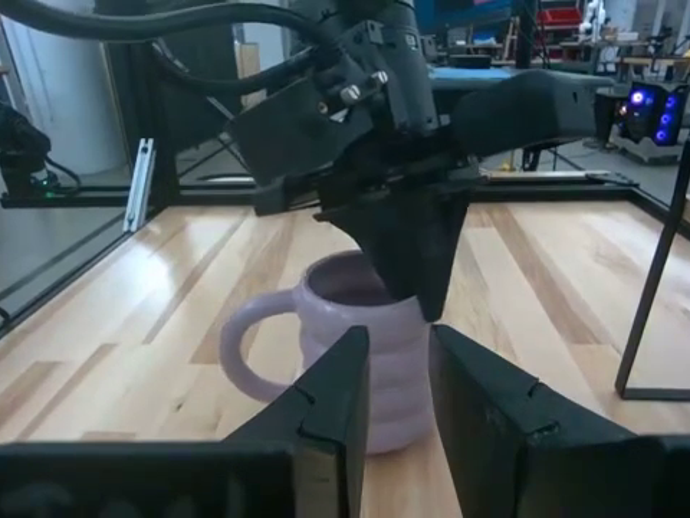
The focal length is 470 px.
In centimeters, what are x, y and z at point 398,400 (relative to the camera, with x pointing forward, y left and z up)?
(26.1, -3.0, -8.0)

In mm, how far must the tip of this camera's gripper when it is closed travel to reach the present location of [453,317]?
332

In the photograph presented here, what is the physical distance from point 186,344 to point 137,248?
25.6cm

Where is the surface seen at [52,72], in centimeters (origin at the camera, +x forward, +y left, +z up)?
(356.6, 221.6, 141.1)

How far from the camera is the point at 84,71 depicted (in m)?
3.761

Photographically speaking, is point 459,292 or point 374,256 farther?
point 459,292

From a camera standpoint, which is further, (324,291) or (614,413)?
(614,413)

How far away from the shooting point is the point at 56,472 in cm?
3.6

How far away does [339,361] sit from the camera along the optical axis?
0.085 m

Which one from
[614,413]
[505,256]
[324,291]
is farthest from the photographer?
[505,256]

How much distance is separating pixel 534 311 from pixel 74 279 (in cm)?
49.1

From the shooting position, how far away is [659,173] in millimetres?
3821

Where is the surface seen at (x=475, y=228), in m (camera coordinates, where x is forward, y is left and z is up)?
(0.625, -0.175, 0.041)

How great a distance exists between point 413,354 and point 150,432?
7.49 inches

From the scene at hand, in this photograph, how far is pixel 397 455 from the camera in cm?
28.8

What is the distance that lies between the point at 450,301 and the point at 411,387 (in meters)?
0.206

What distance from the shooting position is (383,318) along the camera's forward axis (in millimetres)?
237

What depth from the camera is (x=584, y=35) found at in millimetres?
5010

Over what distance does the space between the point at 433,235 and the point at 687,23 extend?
5.582 m

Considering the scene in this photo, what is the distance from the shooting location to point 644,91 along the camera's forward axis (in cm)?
424.4

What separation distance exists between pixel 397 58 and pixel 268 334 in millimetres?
271

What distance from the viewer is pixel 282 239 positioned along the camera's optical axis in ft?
2.017

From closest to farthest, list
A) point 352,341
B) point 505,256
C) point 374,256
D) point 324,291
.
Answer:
point 352,341, point 374,256, point 324,291, point 505,256

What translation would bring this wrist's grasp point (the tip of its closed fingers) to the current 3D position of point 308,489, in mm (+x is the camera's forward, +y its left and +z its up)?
(-63, 16, -3)

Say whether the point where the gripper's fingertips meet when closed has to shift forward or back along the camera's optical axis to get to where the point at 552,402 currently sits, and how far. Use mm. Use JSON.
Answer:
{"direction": "back", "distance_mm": 42}

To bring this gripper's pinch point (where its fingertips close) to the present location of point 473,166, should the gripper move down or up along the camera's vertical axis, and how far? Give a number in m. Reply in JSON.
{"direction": "up", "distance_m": 0.064}

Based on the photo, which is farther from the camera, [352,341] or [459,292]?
[459,292]
